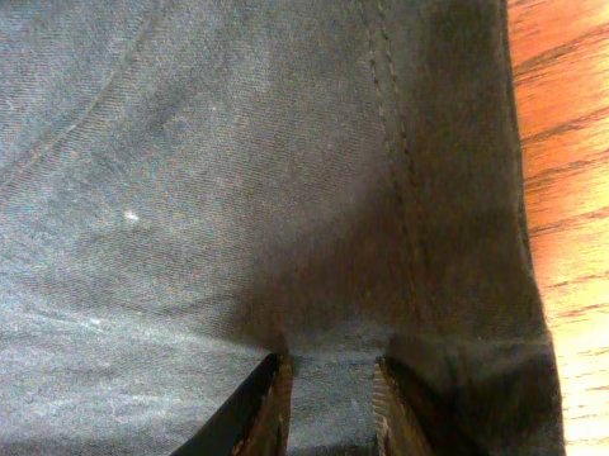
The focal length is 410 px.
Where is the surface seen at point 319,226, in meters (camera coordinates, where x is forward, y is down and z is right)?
(0.085, 0.000, 0.003)

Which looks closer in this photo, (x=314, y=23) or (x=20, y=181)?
(x=314, y=23)

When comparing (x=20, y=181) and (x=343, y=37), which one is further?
(x=20, y=181)

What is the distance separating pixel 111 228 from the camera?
97 mm

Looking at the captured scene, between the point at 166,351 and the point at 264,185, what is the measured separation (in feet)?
0.179

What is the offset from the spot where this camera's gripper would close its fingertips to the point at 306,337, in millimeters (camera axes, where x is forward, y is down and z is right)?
(1, -9, -6)

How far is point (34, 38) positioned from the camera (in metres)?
0.083

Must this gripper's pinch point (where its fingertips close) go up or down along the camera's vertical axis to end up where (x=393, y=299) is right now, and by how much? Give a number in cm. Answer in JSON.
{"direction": "up", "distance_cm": 1.9}

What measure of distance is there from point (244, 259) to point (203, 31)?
4.6 cm

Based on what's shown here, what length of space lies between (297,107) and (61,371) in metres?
0.103

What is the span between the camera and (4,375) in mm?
128

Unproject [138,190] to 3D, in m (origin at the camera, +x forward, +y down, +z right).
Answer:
(0.092, -0.008, -0.036)

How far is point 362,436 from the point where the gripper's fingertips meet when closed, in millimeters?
24

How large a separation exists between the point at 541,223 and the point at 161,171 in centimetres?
7.6

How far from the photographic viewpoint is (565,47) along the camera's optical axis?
0.063 meters

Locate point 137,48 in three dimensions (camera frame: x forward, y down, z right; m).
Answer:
(0.079, -0.034, -0.031)

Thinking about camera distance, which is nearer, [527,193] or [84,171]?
[527,193]

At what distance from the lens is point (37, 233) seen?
10.3 centimetres

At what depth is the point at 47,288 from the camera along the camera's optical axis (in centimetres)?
10.9

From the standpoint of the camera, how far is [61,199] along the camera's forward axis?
9.7 centimetres

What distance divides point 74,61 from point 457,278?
0.286 ft

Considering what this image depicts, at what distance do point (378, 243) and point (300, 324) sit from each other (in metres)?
0.027

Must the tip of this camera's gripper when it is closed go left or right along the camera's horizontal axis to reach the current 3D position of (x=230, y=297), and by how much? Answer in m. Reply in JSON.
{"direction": "left", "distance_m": 0.023}

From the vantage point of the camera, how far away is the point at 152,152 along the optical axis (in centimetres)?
8.7

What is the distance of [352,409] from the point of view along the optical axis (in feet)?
0.336
